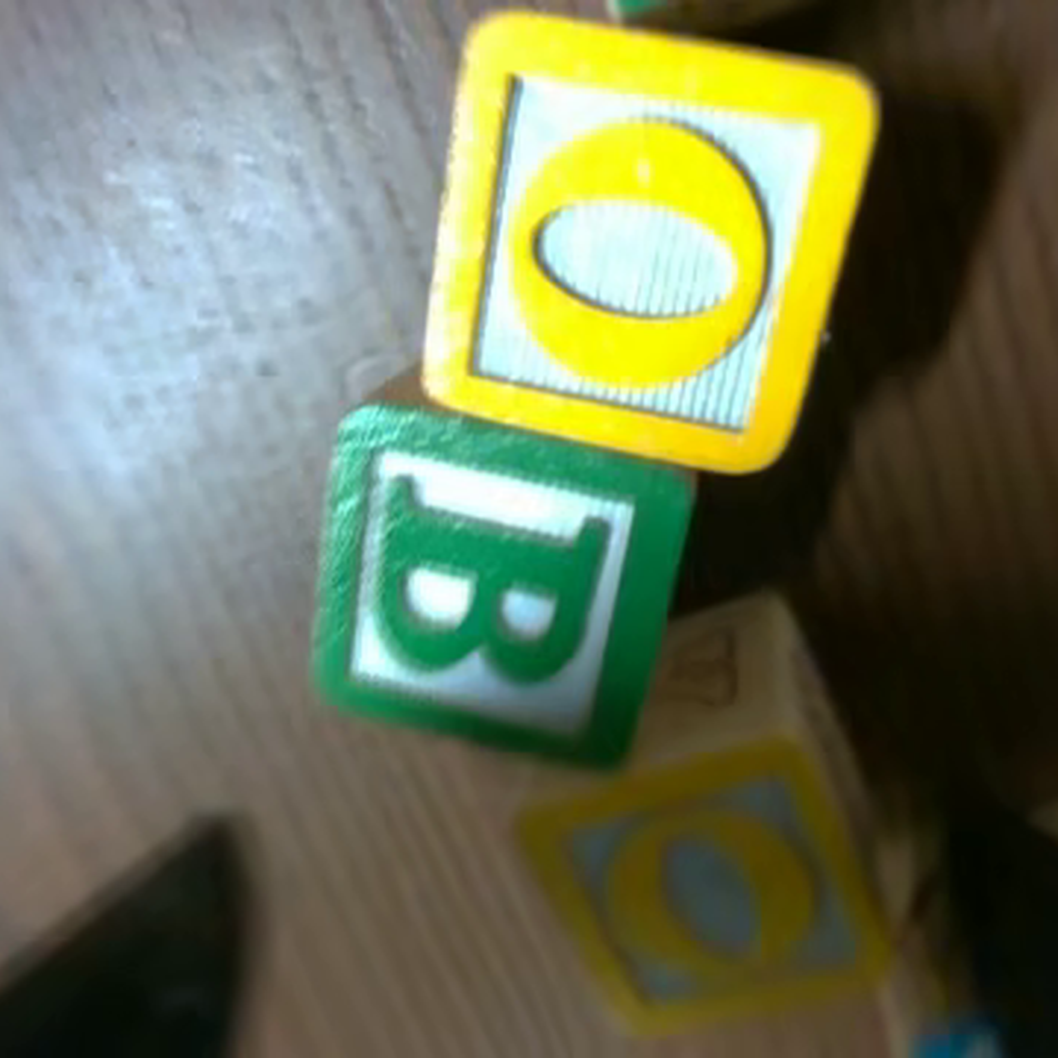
* **breadth of the green block at [504, 530]:** 1.2 inches
